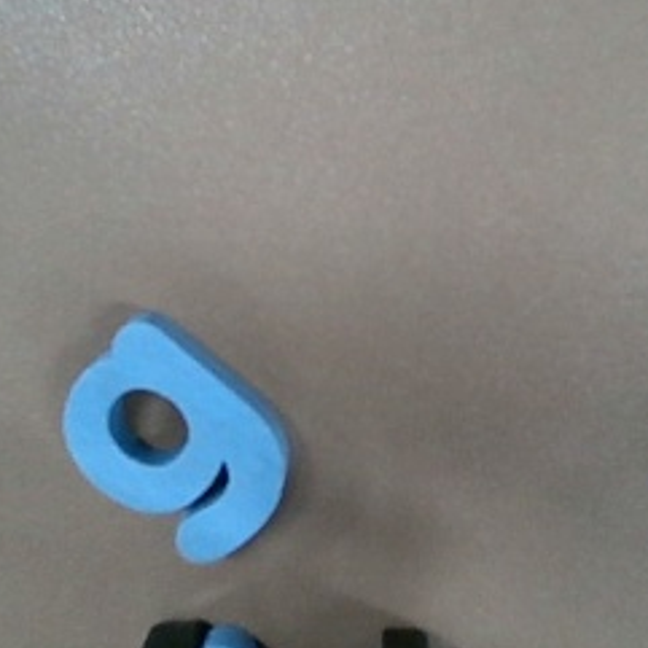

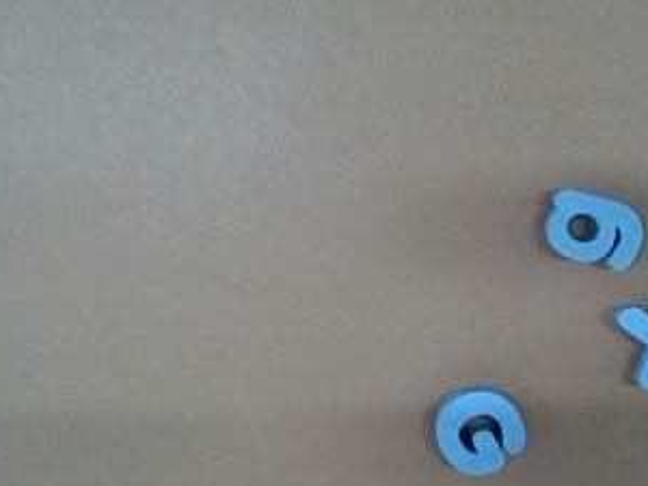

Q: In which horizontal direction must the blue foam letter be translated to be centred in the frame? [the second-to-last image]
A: right
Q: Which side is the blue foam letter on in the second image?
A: right
